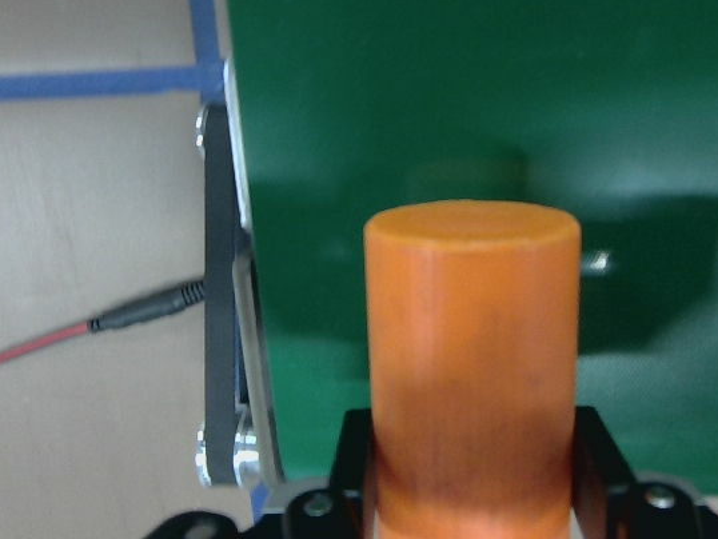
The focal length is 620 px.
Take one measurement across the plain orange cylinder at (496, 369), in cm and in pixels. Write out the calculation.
Actual size: about 4.4 cm
Edge pixels: (371, 369), (574, 369)
Size in the image = 574 - 371 = 203 px
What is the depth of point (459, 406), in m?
0.12
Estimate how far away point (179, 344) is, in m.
0.27
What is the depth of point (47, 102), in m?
0.25
